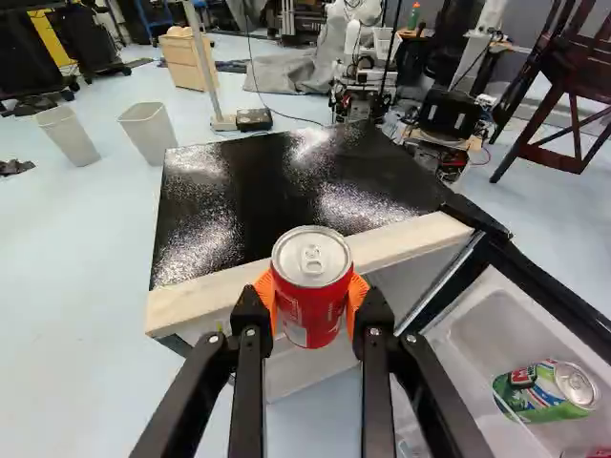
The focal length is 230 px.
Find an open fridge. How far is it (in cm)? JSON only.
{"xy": [277, 186], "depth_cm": 39.5}
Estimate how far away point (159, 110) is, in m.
1.66
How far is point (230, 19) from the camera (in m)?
5.80
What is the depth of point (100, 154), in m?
1.96
